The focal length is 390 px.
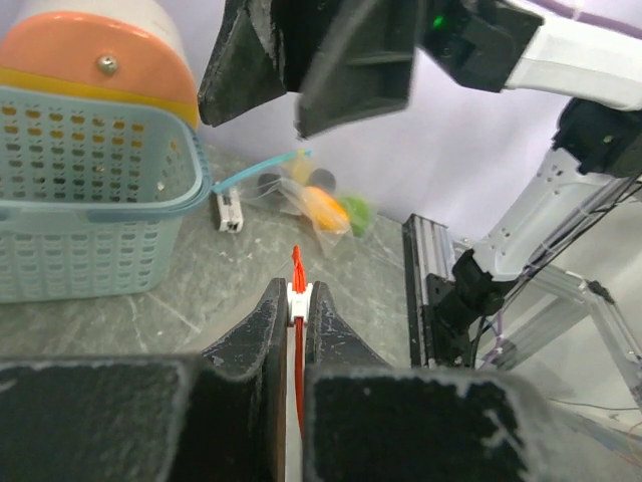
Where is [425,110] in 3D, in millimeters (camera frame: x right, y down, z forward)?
(203, -254, 750)

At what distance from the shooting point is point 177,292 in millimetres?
522

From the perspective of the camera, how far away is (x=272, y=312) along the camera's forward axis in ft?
0.359

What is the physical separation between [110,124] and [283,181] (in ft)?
0.829

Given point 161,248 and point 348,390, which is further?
point 161,248

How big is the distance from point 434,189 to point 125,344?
0.669 metres

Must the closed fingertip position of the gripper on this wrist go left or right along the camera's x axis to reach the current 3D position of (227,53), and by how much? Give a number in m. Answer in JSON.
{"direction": "left", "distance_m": 0.039}

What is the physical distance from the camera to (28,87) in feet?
1.487

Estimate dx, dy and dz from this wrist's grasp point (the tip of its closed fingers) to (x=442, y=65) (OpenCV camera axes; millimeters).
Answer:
(87, -147, 131)

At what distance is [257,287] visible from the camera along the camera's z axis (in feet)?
1.905

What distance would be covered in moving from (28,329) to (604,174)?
65.3 cm

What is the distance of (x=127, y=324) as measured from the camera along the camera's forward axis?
46.5 cm

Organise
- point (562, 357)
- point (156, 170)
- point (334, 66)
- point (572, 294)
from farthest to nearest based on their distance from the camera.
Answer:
point (562, 357), point (572, 294), point (156, 170), point (334, 66)

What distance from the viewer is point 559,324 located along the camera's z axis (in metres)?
1.081

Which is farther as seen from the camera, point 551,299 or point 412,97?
point 551,299

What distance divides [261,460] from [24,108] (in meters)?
0.522

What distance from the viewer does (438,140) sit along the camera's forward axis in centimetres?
78.4

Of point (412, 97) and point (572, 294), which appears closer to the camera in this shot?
point (412, 97)

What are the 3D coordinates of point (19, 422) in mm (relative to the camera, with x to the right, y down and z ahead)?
(-24, 14, 31)

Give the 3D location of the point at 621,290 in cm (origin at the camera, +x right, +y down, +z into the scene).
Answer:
(88.3, 13.8, 113.7)

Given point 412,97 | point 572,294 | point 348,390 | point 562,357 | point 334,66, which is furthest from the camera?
point 562,357

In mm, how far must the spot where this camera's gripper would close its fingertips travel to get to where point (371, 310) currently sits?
502

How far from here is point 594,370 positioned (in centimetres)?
120.0

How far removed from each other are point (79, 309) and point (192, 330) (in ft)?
0.426

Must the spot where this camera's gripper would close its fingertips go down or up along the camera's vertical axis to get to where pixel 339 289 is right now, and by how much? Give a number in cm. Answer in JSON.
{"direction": "down", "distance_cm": 5.6}

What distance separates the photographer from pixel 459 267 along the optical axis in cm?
61.7

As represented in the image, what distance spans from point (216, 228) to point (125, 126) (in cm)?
20.2
